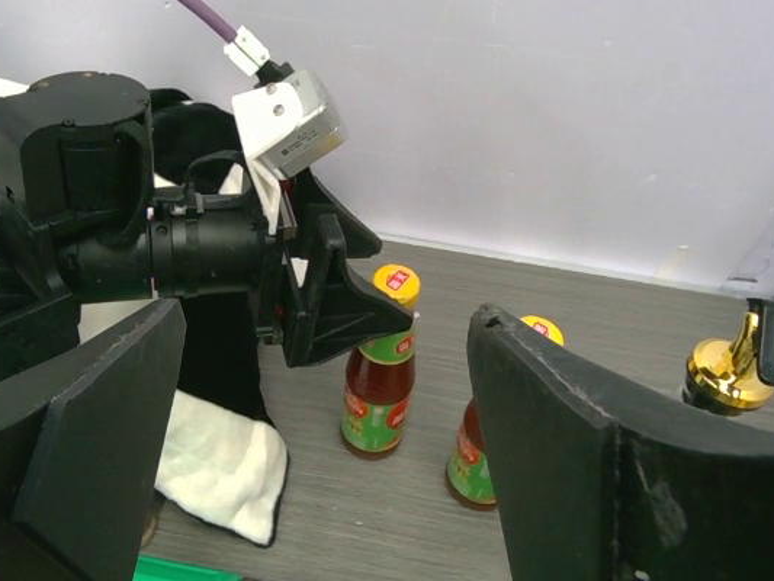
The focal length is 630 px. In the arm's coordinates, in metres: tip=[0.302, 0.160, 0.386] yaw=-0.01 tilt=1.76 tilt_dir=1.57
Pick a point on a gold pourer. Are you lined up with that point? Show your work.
Gold pourer: at (735, 369)
Spot straight below the gripper: below the image
Offset right in the image ~ 0.186 m
Offset up in the image ~ 0.073 m
Image right, in the arm's axes = (cos(yaw), sin(yaw)) = (cos(-0.01), sin(-0.01)) = (1.000, -0.010)
Image up, in the arm's axes = (-sin(yaw), cos(yaw)) = (0.010, 1.000)
Move = offset right * image right + offset up * image up = 0.186 * (1.000, -0.010) + 0.073 * (0.010, 1.000) = (0.187, 0.071) m
Target = tip + move = (0.302, 0.160) + (0.187, 0.071) = (0.489, 0.231) m
Length of the move = sqrt(0.187**2 + 0.071**2) = 0.200 m
Lined up (within 0.02 m)? 0.200 >= 0.02, so no
